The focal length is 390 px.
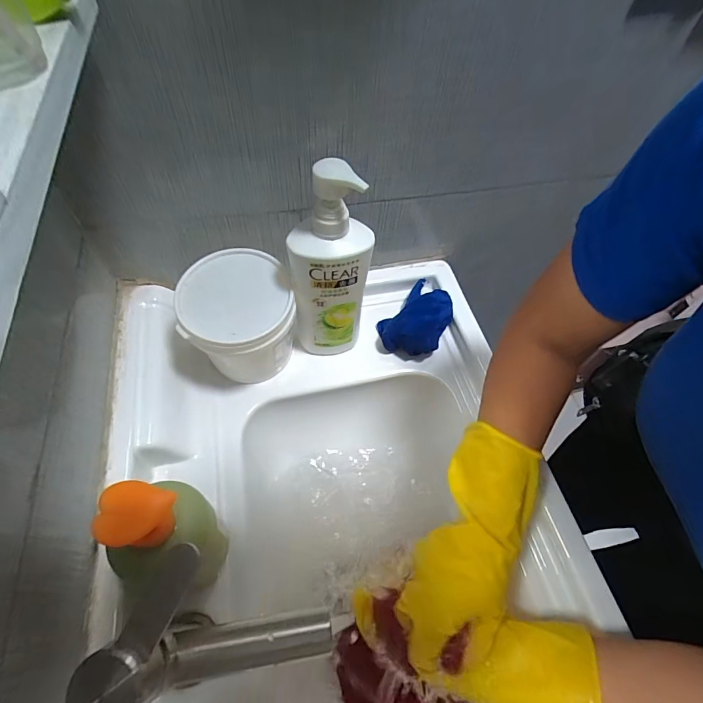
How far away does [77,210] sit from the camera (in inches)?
15.89

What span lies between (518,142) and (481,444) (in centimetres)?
36.7

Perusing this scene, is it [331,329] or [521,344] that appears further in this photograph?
[331,329]

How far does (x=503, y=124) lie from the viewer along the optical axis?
45.0 centimetres

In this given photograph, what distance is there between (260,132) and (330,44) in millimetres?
100

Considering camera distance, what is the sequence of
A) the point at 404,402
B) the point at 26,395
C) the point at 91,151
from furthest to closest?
the point at 404,402, the point at 91,151, the point at 26,395

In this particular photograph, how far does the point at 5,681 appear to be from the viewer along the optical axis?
227mm

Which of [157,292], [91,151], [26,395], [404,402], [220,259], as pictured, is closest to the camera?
[26,395]

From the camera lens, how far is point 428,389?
1.824ft

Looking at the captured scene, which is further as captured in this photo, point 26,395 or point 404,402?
point 404,402

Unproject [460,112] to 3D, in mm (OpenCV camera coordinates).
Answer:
(119, -261, 423)

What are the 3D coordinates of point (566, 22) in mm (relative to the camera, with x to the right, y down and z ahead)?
(208, -318, 374)

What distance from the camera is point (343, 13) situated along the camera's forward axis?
294mm

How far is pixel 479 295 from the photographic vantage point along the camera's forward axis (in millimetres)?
668

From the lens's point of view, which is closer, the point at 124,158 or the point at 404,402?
the point at 124,158

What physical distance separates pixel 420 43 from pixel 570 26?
0.154m

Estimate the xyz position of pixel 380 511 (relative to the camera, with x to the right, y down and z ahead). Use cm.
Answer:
(3.8, 21.5, 52.1)

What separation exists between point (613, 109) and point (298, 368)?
49.7cm

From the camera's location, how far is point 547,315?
0.334 metres

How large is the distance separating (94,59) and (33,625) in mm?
411

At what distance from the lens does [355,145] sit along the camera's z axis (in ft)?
1.384

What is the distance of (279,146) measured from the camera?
400mm

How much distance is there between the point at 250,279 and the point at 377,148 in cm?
20.5
